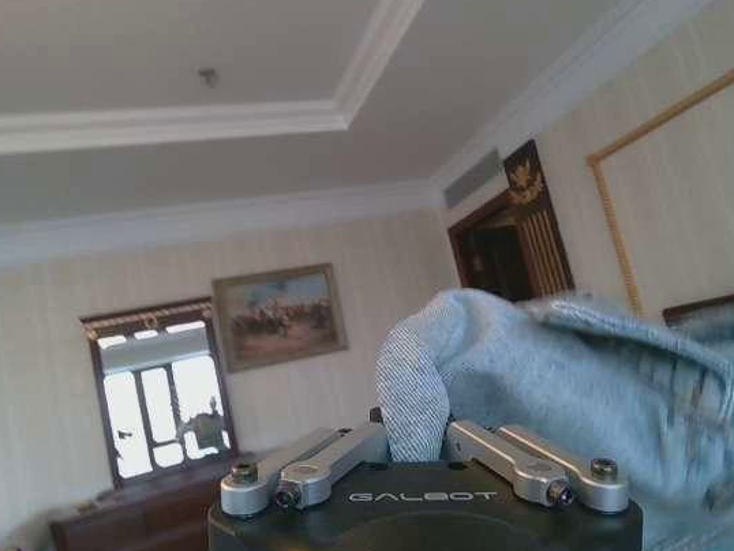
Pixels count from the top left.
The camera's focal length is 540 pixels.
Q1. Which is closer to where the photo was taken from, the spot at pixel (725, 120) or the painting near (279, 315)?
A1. the spot at pixel (725, 120)

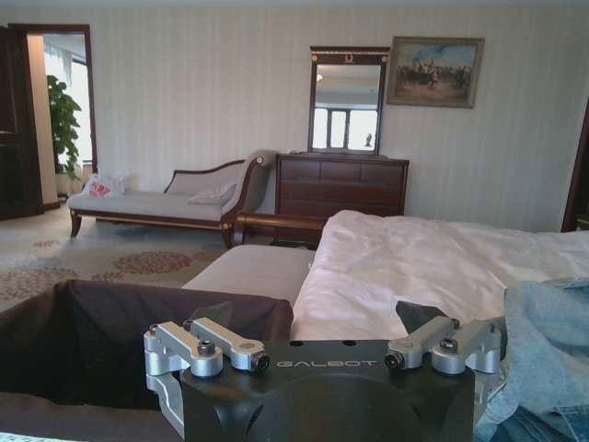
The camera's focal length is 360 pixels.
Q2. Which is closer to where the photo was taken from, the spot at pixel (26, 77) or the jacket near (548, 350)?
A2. the jacket near (548, 350)

